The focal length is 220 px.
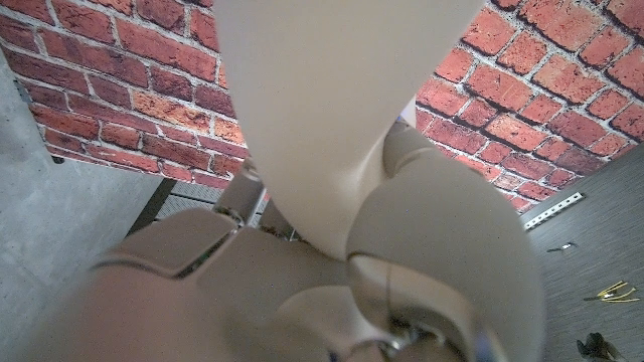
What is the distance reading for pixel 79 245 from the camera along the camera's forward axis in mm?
913

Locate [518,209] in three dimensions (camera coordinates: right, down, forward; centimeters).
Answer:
(73.1, 7.1, 84.9)

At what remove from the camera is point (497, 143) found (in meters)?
0.637

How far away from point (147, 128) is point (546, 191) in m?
1.271

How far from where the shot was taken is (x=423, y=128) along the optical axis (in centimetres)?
60.0

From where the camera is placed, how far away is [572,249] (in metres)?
1.435

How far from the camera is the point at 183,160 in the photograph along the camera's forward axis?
66.6 cm

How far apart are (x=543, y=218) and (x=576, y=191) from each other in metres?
0.237

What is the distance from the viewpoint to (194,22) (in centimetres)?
43.6

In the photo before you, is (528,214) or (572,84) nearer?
(572,84)

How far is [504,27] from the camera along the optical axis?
17.56 inches

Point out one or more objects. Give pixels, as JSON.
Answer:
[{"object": "foam", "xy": [332, 91]}]

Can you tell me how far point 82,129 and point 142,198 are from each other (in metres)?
0.853

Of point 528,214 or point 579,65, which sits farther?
point 528,214

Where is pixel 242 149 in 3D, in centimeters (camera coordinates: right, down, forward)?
(-24.4, -10.7, 64.7)

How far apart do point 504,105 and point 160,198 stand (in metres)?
1.753

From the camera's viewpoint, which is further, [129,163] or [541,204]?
[541,204]

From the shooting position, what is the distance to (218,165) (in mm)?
685
